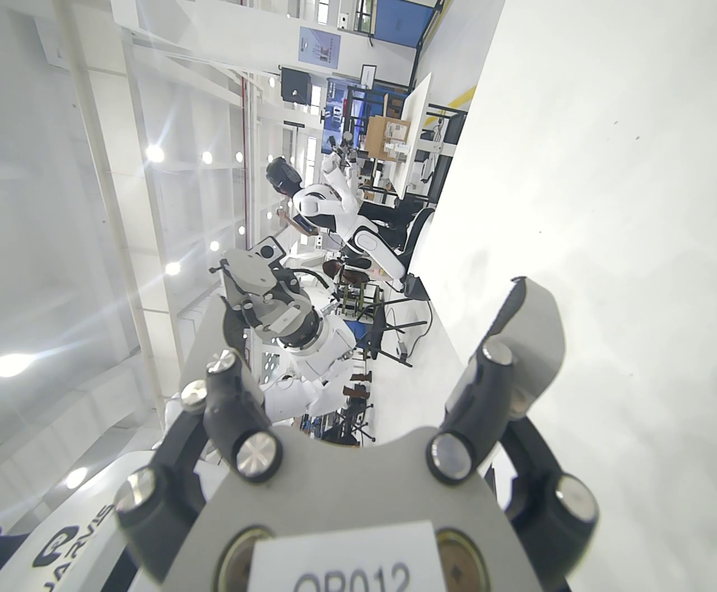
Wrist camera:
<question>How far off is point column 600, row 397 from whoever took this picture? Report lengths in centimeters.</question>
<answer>Approximately 16.9cm</answer>
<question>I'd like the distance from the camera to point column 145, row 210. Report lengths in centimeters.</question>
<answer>Approximately 336.1cm</answer>
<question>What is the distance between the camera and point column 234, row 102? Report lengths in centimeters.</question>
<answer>Approximately 474.1cm</answer>
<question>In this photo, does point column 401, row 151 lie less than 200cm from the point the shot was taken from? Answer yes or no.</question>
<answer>Yes</answer>
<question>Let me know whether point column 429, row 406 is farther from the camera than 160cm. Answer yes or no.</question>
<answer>Yes</answer>
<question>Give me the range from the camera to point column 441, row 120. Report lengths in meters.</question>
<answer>Approximately 2.556m</answer>
